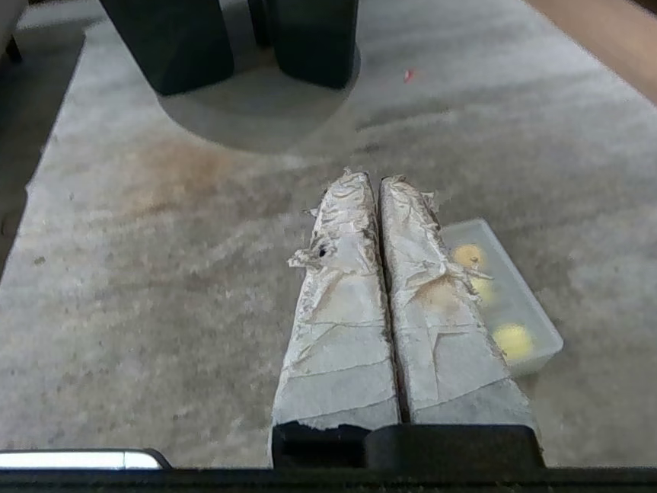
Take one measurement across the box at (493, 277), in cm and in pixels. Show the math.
Real size ≈ 27.5 cm
Opposite edges: (463, 221), (542, 366)
Size in pixels = √((542 − 463)² + (366 − 221)²) = 165 px
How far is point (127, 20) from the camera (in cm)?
121.1
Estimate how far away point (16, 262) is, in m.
1.013
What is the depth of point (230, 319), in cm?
86.9
